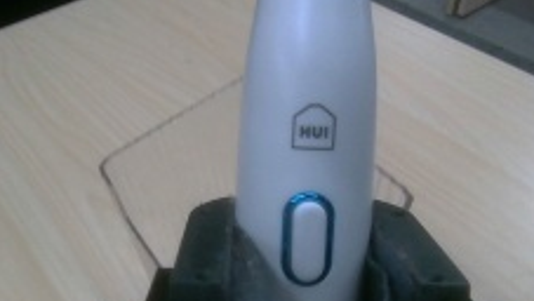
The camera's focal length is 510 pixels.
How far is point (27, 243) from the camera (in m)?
0.340
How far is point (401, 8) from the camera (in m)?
1.712
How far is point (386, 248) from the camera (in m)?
0.087
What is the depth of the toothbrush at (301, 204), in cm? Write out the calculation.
Actual size ≈ 2.4 cm
Edge pixels: (234, 202), (370, 207)
Size in pixels = √((370 - 234)² + (207 - 202)²) = 136 px
Distance = focal length × actual size / size in pixels = 510 × 2.4 / 136 = 9.0 cm
